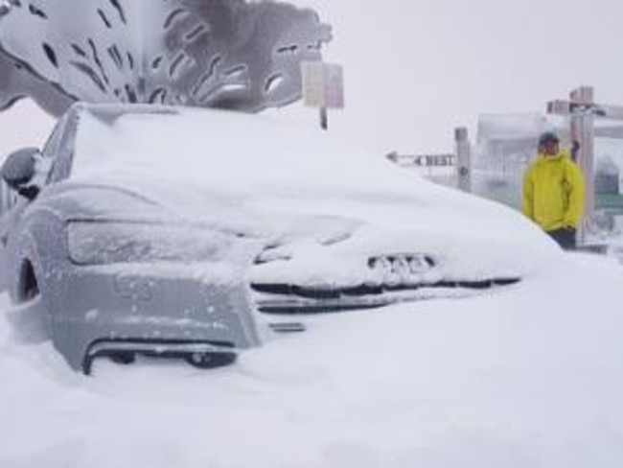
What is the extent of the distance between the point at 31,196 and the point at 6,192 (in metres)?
10.5

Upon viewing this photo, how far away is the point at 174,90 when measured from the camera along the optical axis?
1809cm

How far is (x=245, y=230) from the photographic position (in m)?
2.97

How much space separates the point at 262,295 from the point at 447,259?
2.35 ft

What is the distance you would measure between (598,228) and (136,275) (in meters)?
11.2

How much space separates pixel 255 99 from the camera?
2025cm

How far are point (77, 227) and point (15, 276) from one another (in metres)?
0.89

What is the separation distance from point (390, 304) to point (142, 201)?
0.95 meters

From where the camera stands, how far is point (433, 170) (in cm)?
1306

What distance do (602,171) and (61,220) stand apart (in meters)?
11.3

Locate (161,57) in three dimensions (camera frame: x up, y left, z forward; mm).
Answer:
(3750, 3181, 18297)

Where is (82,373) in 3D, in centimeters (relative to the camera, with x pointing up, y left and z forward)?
(-48, 79, 298)

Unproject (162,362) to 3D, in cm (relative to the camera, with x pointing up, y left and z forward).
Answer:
(-43, 50, 292)

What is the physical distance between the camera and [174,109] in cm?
470

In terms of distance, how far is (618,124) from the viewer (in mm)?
12977

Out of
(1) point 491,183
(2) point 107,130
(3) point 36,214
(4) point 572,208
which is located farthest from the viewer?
(1) point 491,183

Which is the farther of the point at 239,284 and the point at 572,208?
the point at 572,208

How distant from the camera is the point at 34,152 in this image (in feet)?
14.5

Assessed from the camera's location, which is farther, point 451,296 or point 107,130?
point 107,130

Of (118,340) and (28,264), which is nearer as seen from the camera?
(118,340)

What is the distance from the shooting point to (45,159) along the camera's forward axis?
445 cm

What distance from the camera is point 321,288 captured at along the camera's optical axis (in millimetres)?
2916

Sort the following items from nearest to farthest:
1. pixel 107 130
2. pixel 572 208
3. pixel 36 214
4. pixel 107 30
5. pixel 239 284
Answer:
1. pixel 239 284
2. pixel 36 214
3. pixel 107 130
4. pixel 572 208
5. pixel 107 30
